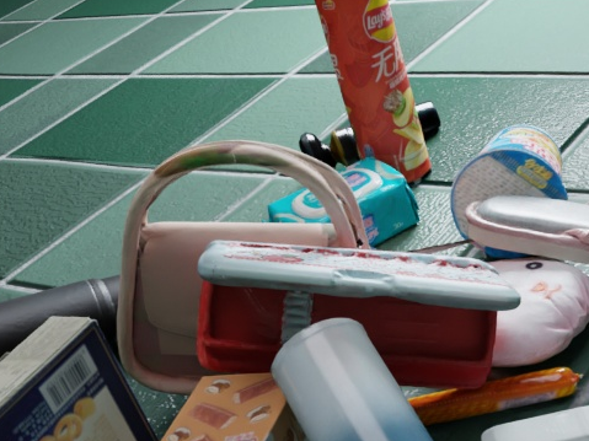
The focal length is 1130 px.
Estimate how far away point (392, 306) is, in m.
0.679
